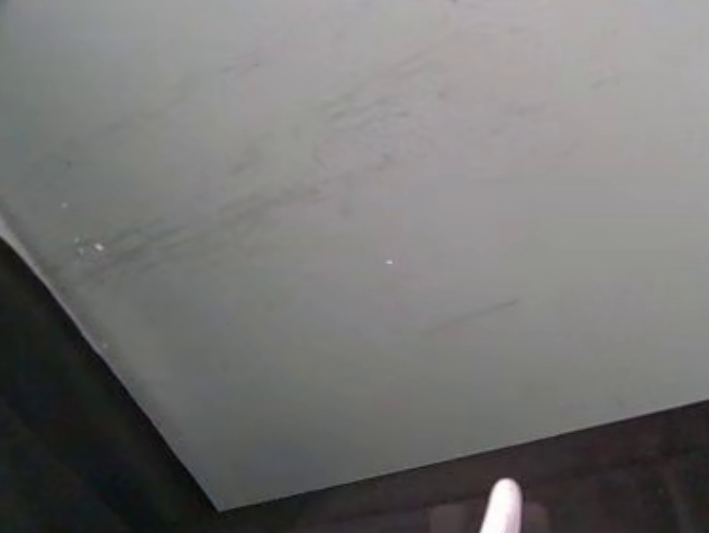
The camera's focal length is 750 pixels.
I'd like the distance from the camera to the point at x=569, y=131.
26.5 in from the camera.
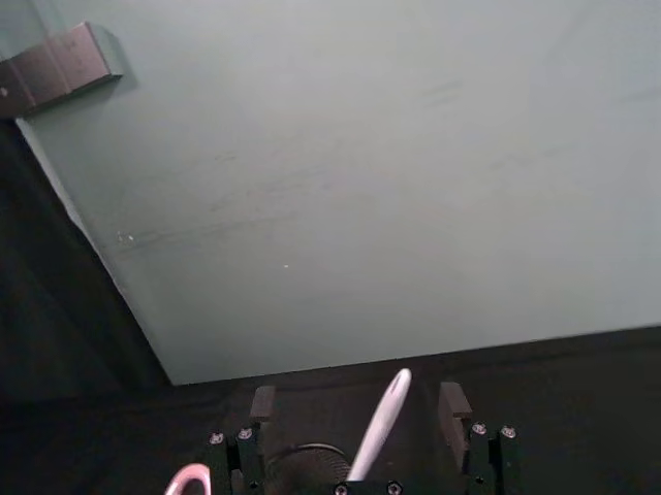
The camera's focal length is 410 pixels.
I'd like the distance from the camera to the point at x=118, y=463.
19.4 in from the camera.
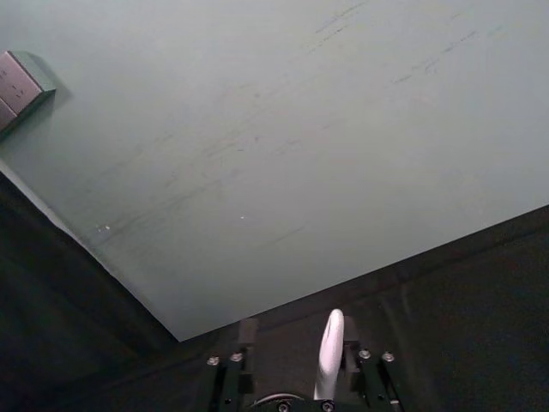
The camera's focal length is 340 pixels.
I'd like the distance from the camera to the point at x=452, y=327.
12.7 in from the camera.
